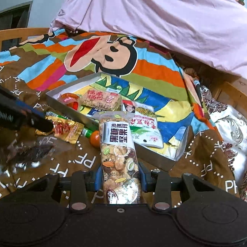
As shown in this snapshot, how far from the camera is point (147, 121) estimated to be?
0.334 meters

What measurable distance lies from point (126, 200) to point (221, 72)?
0.851 metres

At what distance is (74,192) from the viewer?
0.210 feet

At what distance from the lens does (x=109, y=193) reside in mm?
105

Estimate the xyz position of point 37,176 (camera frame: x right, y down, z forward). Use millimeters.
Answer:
(-129, 78, 173)

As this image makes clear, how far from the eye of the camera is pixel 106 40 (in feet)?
2.028

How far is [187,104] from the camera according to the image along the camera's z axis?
409 millimetres

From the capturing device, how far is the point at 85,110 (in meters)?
0.352

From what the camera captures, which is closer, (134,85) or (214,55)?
(134,85)

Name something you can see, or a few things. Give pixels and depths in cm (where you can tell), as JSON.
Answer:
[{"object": "long clear nut bar packet", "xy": [119, 152]}, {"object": "striped cartoon blanket", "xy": [138, 76], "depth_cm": 56.0}, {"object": "grey tray", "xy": [69, 109], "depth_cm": 30.5}]

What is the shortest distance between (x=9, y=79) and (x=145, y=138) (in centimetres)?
42.1

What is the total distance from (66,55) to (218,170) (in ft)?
2.033

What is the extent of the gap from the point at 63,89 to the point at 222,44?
0.740m

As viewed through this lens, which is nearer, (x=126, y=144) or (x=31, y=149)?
(x=126, y=144)

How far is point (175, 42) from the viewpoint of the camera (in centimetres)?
61.1

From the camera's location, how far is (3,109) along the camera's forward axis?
78 mm

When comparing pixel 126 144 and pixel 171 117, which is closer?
pixel 126 144

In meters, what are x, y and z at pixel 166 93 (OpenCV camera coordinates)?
(0.163, -0.114, 0.514)
